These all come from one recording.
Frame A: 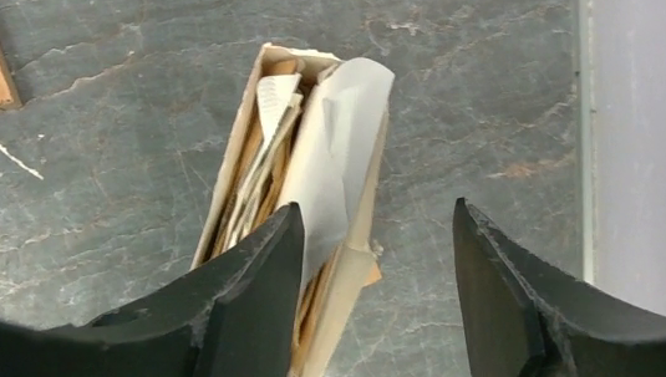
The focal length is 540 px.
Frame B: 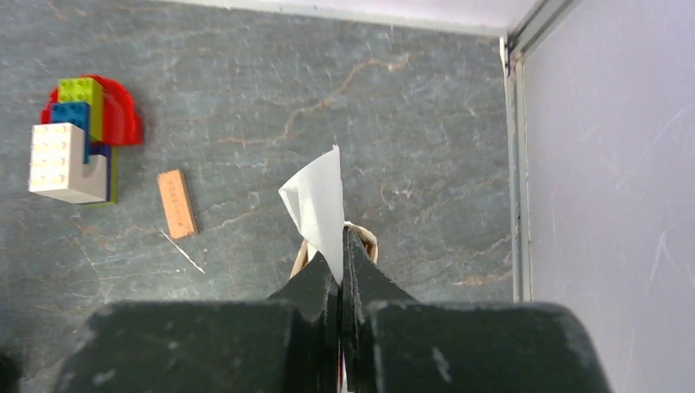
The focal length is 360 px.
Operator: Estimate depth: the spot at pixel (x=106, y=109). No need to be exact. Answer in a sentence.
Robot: The image puts the spot at pixel (x=106, y=109) at a depth of 15 inches.
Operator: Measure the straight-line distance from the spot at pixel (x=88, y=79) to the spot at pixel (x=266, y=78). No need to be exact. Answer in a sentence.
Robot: The spot at pixel (x=88, y=79) and the spot at pixel (x=266, y=78) are 7 inches apart.
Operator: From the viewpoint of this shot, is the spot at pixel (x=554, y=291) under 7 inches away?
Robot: No
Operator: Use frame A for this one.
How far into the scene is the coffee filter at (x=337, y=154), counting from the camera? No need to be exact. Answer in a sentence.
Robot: The coffee filter at (x=337, y=154) appears at a camera distance of 8 inches.
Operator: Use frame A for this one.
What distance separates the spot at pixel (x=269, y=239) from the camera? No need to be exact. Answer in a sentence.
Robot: From the lens, the spot at pixel (x=269, y=239) is about 5 inches away.
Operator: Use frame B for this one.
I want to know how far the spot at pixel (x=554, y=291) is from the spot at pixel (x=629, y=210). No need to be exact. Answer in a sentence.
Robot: A straight line from the spot at pixel (x=554, y=291) to the spot at pixel (x=629, y=210) would be 5 inches long.
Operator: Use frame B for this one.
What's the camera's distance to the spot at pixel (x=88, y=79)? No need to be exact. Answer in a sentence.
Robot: The camera is separated from the spot at pixel (x=88, y=79) by 14 inches.
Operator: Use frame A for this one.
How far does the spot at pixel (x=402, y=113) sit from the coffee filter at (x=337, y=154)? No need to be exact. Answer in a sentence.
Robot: Going straight from the coffee filter at (x=337, y=154) to the spot at pixel (x=402, y=113) covers 6 inches.
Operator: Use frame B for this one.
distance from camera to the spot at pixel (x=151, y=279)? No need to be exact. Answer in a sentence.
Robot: The spot at pixel (x=151, y=279) lies at roughly 15 inches from the camera.
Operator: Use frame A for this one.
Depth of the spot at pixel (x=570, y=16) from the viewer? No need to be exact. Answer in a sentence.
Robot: The spot at pixel (x=570, y=16) is at a depth of 15 inches.
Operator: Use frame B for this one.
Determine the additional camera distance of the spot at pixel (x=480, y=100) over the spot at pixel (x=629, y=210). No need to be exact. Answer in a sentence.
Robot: The depth of the spot at pixel (x=480, y=100) exceeds that of the spot at pixel (x=629, y=210) by 6 inches.
